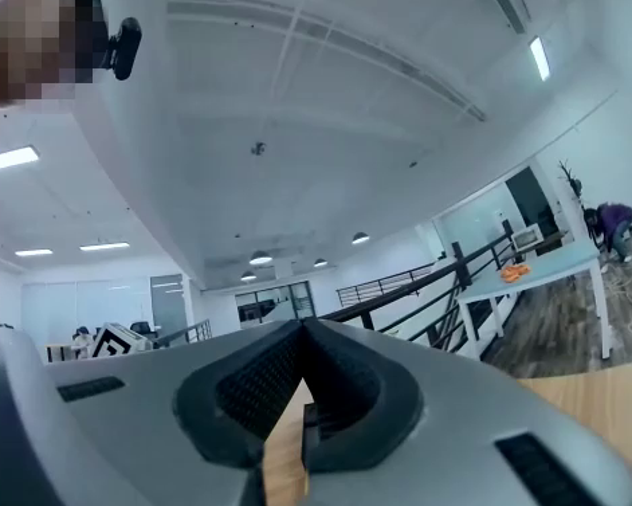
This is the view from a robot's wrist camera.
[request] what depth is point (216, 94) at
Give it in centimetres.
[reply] Estimated at 178.7 centimetres.
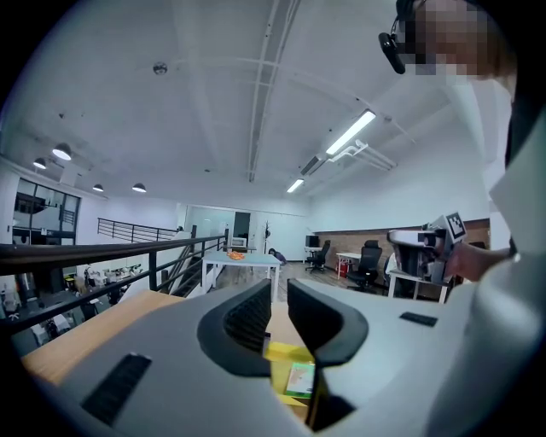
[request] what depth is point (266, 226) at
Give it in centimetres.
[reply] Estimated at 522.8 centimetres.
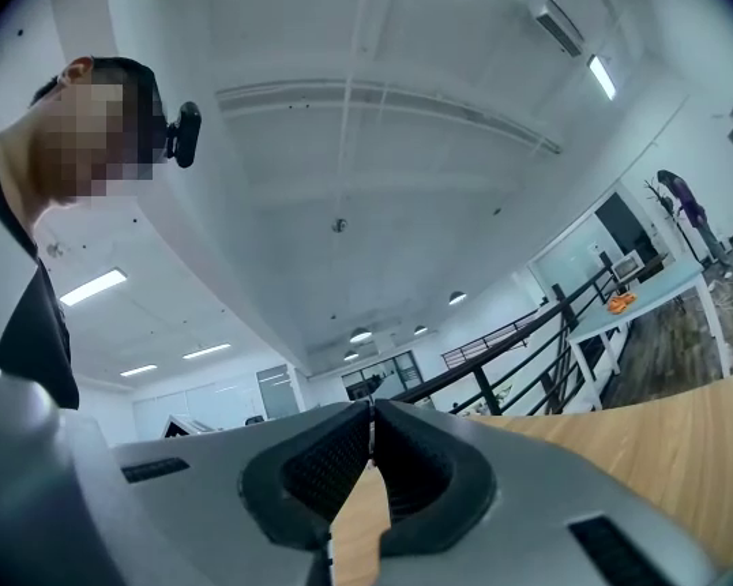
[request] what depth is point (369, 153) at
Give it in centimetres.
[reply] Estimated at 232.6 centimetres.
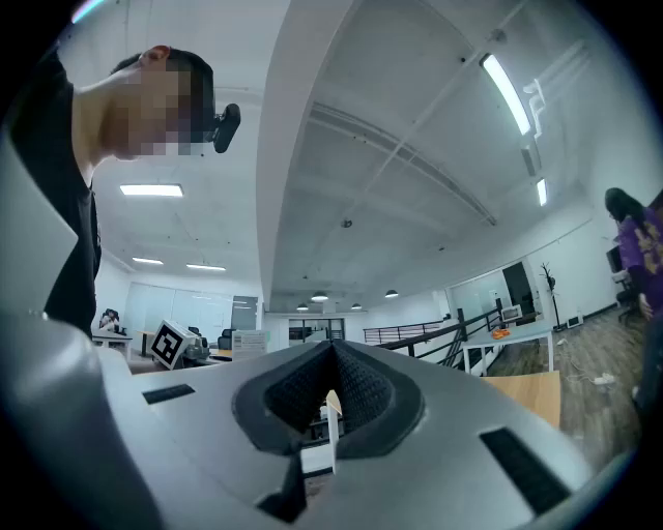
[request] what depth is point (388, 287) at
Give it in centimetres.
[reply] Estimated at 742.4 centimetres.
